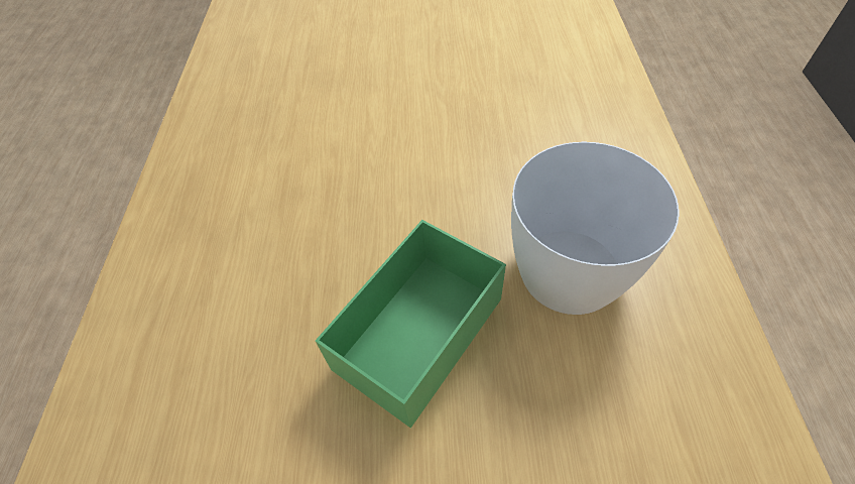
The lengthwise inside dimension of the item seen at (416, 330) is 141mm.
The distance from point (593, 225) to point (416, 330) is 206mm.
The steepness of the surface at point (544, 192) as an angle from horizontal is 81 deg.
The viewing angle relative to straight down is 36 deg.
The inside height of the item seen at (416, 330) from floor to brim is 60mm.
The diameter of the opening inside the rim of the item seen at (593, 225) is 127mm.
